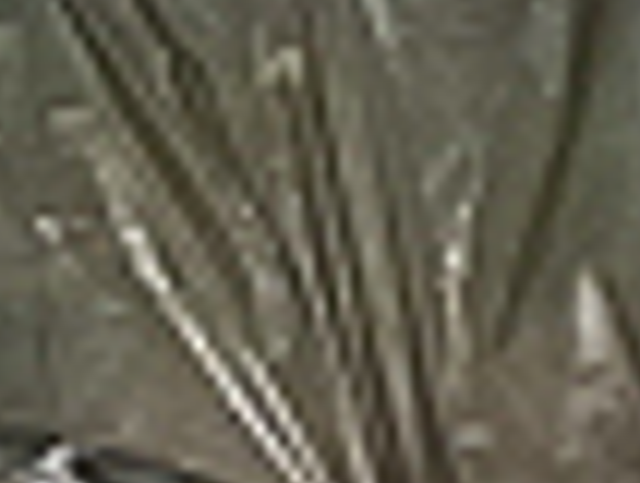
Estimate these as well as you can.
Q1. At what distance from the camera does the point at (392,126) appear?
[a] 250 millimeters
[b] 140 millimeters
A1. [b] 140 millimeters

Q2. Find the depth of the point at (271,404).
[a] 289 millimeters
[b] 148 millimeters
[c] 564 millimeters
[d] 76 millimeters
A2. [b] 148 millimeters

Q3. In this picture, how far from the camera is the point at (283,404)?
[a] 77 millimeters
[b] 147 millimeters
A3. [b] 147 millimeters

